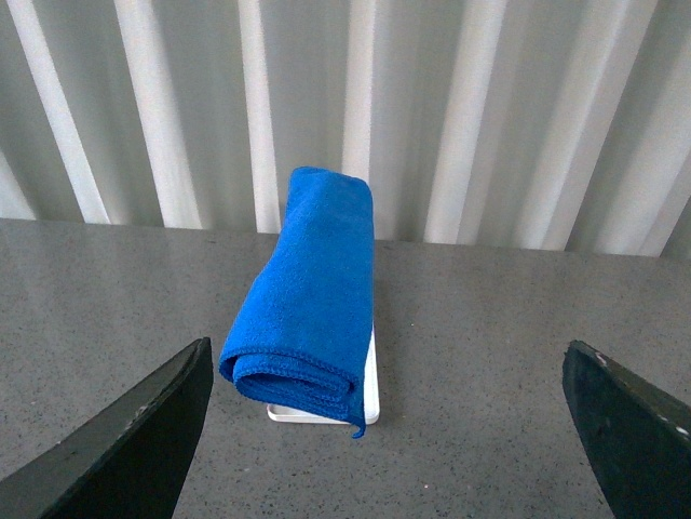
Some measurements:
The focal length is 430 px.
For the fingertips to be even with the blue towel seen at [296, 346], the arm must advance 0.147 m.
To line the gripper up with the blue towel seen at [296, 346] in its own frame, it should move 0.041 m to the left and 0.123 m down.
